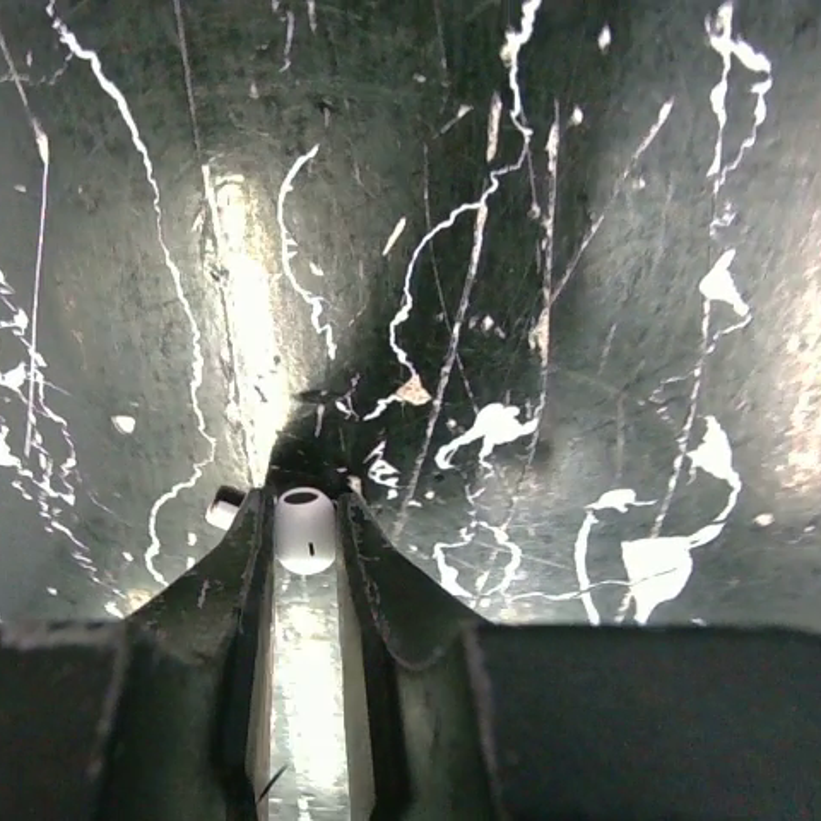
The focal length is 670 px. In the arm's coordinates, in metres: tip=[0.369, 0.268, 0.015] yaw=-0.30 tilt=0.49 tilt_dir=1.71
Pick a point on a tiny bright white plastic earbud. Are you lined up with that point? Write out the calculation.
Tiny bright white plastic earbud: at (305, 531)
Where the gripper would land: (308, 504)
Gap right in the picture ~ 0.000 m
Gap up in the picture ~ -0.005 m
Picture right, in the arm's axes = (cos(yaw), sin(yaw)) = (cos(-0.30), sin(-0.30)) = (0.955, -0.296)
Picture up, in the arm's axes = (-sin(yaw), cos(yaw)) = (0.296, 0.955)
Move = gap right * picture right + gap up * picture up = 0.000 * (0.955, -0.296) + (-0.005) * (0.296, 0.955) = (-0.001, -0.005) m
Goal = tip + move = (0.369, 0.268) + (-0.001, -0.005) = (0.368, 0.263) m
Length of the move = sqrt((-0.001)**2 + (-0.005)**2) = 0.005 m
Lined up (within 0.02 m)? 0.005 < 0.02, so yes
